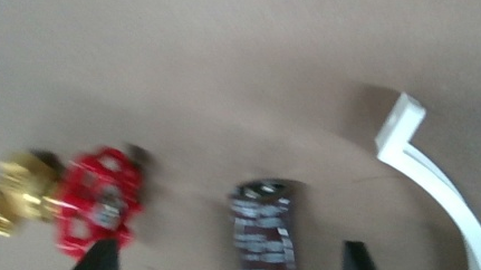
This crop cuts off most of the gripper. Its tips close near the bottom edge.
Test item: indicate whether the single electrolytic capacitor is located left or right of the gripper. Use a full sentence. From the hand's current position, the single electrolytic capacitor is to the right.
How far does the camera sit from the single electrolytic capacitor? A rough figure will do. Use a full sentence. In this image, the depth of the single electrolytic capacitor is roughly 179 mm.
